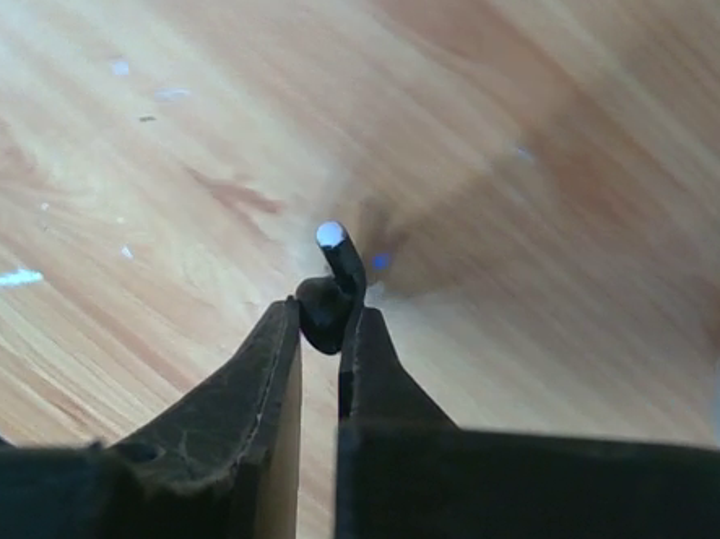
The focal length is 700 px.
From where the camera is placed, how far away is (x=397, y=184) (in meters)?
0.135

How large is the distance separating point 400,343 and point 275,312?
3.8 centimetres

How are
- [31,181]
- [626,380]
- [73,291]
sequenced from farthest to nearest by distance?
1. [73,291]
2. [31,181]
3. [626,380]

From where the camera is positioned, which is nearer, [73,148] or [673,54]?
[673,54]

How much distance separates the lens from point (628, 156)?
115mm

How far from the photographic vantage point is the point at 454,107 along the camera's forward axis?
12.1 centimetres

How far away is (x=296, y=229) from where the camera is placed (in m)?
0.153

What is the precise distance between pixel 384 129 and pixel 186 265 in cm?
7.1

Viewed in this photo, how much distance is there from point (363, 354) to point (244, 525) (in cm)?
4.1

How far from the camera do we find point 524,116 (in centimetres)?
11.7

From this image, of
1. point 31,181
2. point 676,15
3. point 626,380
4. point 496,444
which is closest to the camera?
point 496,444

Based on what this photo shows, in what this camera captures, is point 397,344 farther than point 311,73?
Yes

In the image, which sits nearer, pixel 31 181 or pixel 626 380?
pixel 626 380

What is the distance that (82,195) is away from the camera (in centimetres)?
17.2

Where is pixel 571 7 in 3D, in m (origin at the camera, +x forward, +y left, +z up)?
(0.103, -0.032, 0.039)

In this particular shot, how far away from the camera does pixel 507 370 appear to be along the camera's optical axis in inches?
6.18

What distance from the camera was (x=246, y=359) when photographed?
0.110 meters

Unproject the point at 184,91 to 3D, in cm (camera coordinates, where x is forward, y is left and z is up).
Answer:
(13.9, 3.6, 3.6)

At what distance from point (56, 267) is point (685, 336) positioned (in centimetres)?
16.1

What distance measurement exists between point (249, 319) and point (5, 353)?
0.114 metres

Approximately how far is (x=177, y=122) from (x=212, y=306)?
0.054 metres

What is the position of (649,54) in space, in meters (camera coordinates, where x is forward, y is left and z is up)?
(0.104, -0.043, 0.032)

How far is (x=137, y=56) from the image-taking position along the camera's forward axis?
0.138 m
